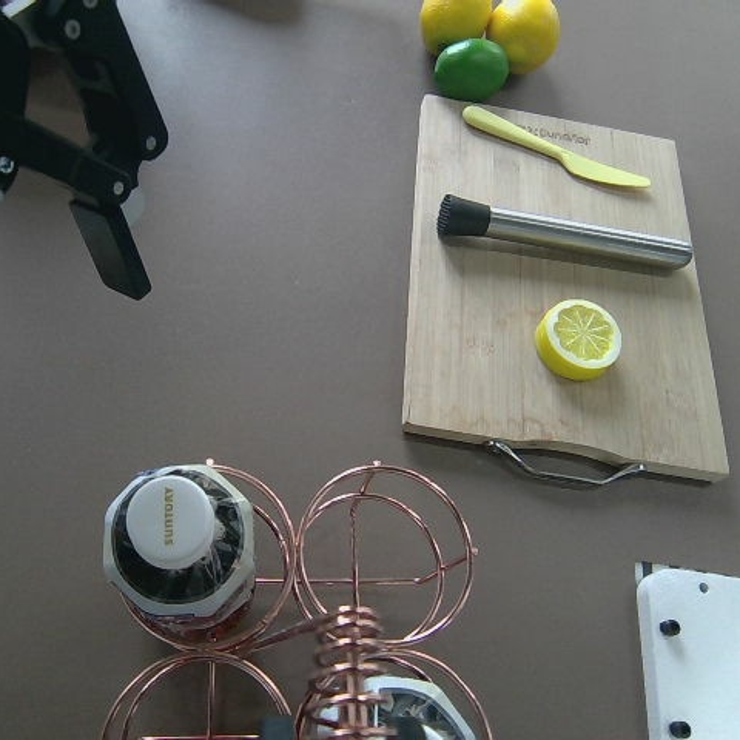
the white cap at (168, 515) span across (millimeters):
34
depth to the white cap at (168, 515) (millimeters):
282
